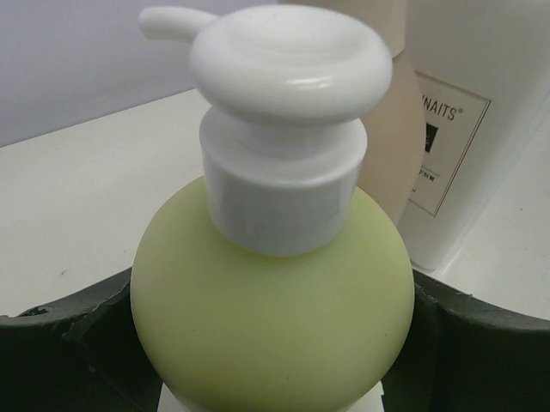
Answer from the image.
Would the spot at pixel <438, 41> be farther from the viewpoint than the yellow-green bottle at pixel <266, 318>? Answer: Yes
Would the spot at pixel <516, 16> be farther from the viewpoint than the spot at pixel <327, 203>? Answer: Yes
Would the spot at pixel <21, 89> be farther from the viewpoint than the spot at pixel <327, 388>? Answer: Yes
